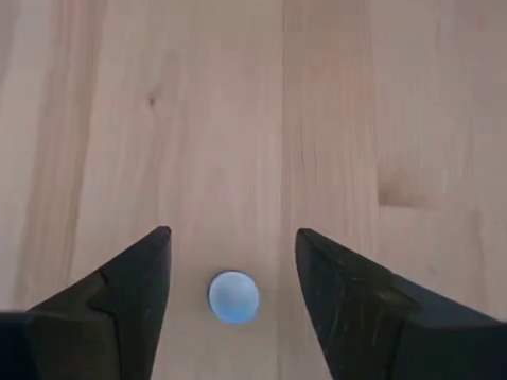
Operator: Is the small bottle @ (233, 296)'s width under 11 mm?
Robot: No
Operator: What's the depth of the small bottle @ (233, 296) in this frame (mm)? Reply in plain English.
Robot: From the viewpoint of this photo, the small bottle @ (233, 296) is 144 mm away.
